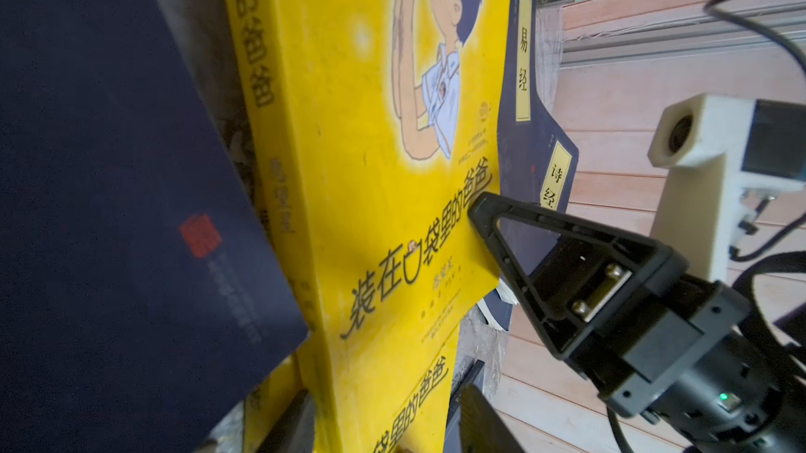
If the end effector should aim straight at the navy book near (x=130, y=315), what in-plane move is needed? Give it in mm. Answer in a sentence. Relative to where the gripper currently aims, the navy book near (x=130, y=315) lies 43 millimetres to the left and 53 millimetres up.
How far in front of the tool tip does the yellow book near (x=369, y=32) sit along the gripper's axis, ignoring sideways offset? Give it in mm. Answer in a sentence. In the gripper's forward direction, the gap from the tips to the yellow book near (x=369, y=32) measures 28 millimetres.
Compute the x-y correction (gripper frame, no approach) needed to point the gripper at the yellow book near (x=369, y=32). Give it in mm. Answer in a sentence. In gripper coordinates, pointing the fingers straight at the yellow book near (x=369, y=32) calls for a shift of 5 millimetres to the left and 94 millimetres up.
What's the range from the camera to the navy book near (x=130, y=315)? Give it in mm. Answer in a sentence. The navy book near (x=130, y=315) is at a depth of 51 millimetres.
